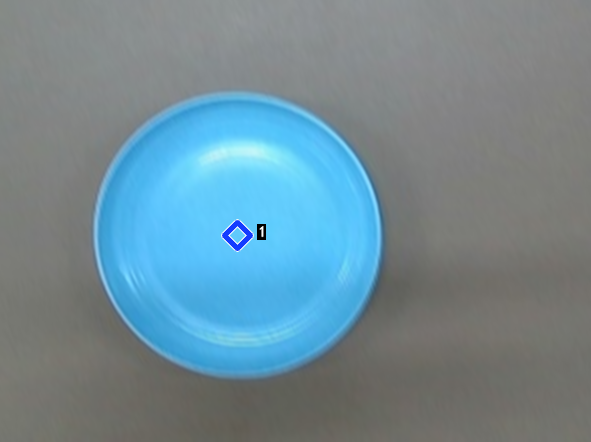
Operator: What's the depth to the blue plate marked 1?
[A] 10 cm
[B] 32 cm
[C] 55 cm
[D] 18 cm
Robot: C
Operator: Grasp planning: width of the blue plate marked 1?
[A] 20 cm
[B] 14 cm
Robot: A
